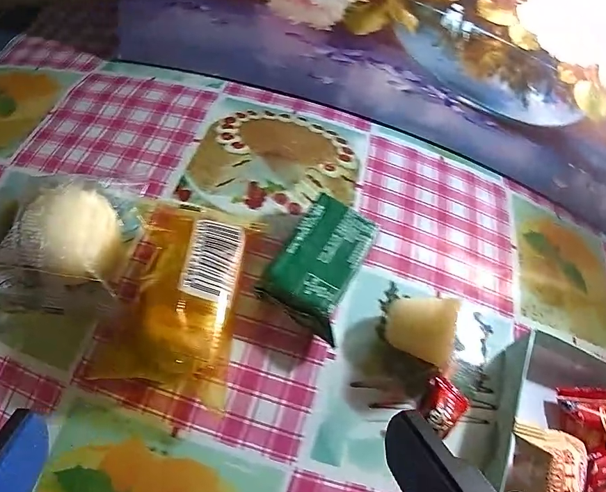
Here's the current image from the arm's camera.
quick check: the wrapped round cake at (70, 242) or the green packet at (317, 259) closer to cam?
The wrapped round cake is closest.
Tell me how far into the scene the orange packet at (195, 297) sits, measured from the camera.
Roughly 0.179 metres from the viewpoint.
Tell me how far into the scene pixel (114, 129) sits, measured from the camera.
Roughly 0.290 metres from the viewpoint.
Compare the depth of the small red candy at (446, 406) and pixel (556, 99). Which is farther?
I'd go with pixel (556, 99).
